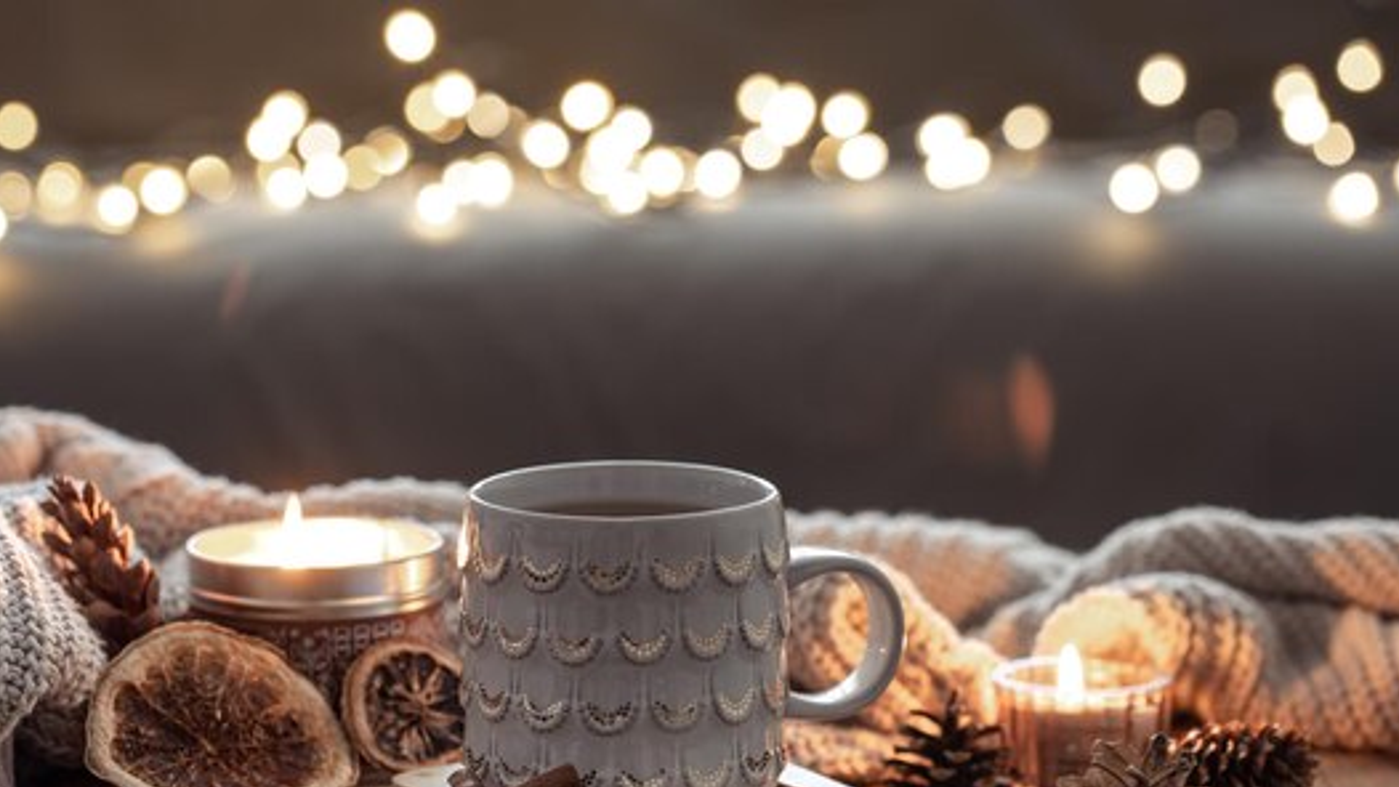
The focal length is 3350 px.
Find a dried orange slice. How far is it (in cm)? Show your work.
Pixel: (216, 729)
Opposite edges: (94, 697), (355, 769)
Size in pixels = sqrt((355 - 94)**2 + (769 - 697)**2) = 271 px
True size ~ 7.4 cm
Distance from the camera = focal length * true size / size in pixels = 3350 * 7.4 / 271 = 91.5 cm
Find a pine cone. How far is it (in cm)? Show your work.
Pixel: (99, 562)
Opposite edges: (57, 477), (136, 636)
Size in pixels = sqrt((136 - 57)**2 + (636 - 477)**2) = 178 px
True size ~ 5.1 cm
Distance from the camera = focal length * true size / size in pixels = 3350 * 5.1 / 178 = 96.0 cm
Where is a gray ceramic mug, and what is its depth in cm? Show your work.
Pixel: (644, 634)
Opposite edges: (464, 602), (889, 676)
Size in pixels = sqrt((889 - 464)**2 + (676 - 602)**2) = 431 px
True size ~ 11.2 cm
Distance from the camera = focal length * true size / size in pixels = 3350 * 11.2 / 431 = 87.1 cm
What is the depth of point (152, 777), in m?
0.905
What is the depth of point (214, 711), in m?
0.925
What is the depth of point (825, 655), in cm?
102.2
